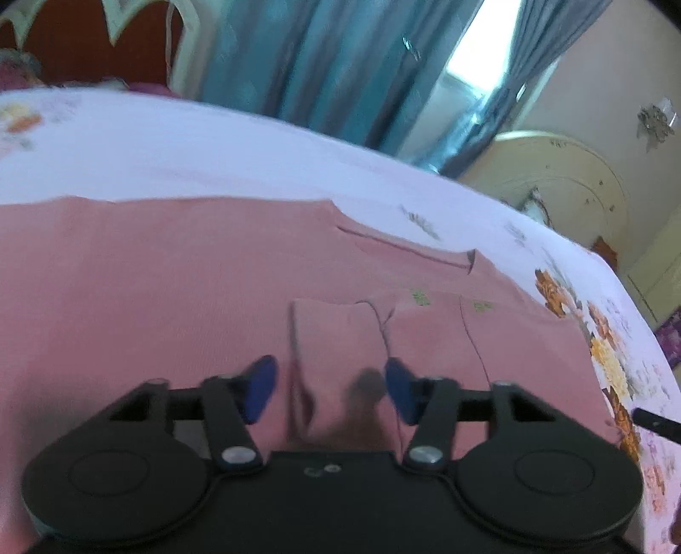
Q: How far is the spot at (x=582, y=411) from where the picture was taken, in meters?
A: 0.230 meters
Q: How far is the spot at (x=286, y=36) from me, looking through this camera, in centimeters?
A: 87.3 centimeters
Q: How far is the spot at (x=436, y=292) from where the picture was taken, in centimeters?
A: 25.5 centimeters
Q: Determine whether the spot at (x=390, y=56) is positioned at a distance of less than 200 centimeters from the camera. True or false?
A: true
